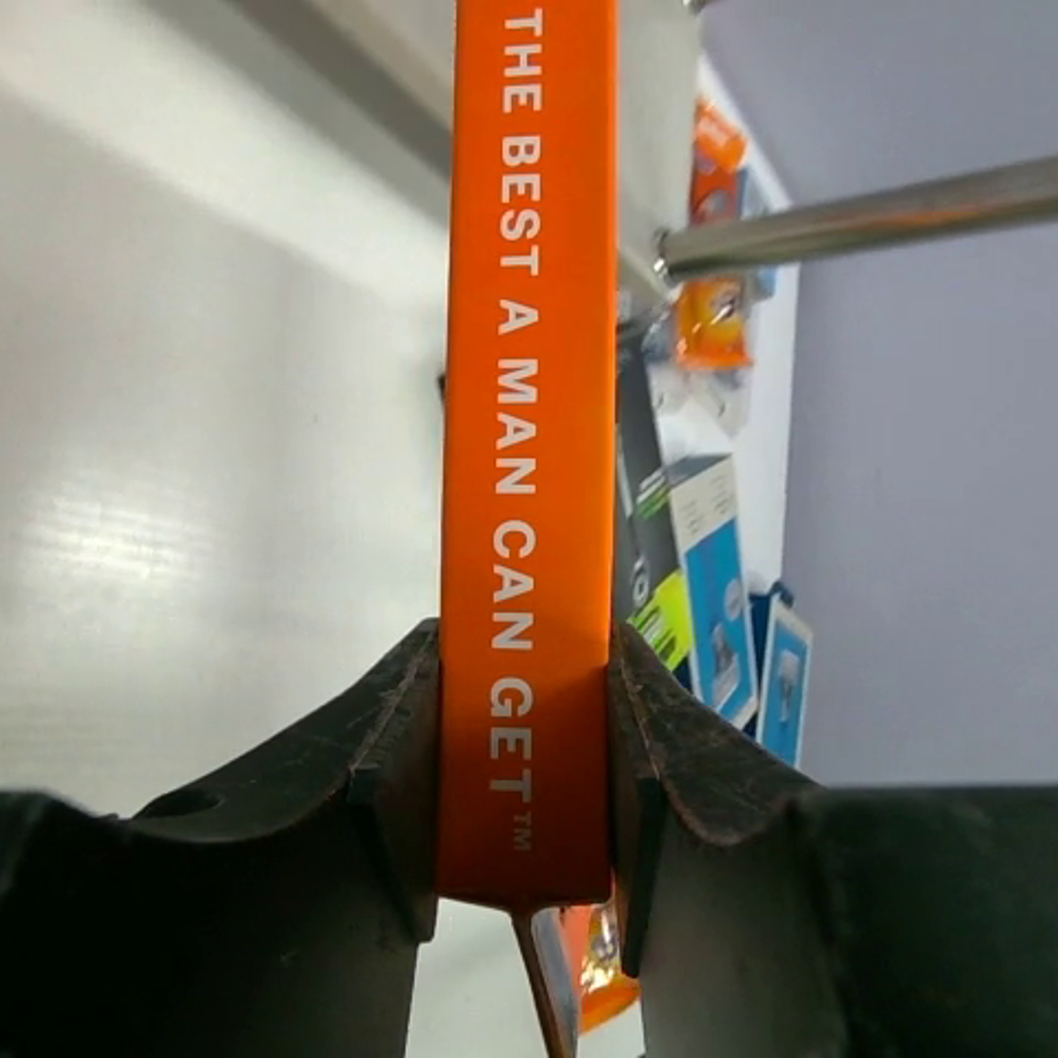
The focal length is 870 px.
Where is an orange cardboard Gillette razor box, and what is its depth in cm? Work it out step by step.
Position in the image: (527, 457)
Opposite edges: (445, 453), (610, 455)
Apparent size = √((610 - 445)² + (455 - 453)²) = 165 px
True size ≈ 2.3 cm
Distance = focal length · true size / apparent size = 870 · 2.3 / 165 = 12.1 cm
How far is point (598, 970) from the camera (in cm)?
47.7
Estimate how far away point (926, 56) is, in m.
0.615
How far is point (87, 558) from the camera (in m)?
0.246
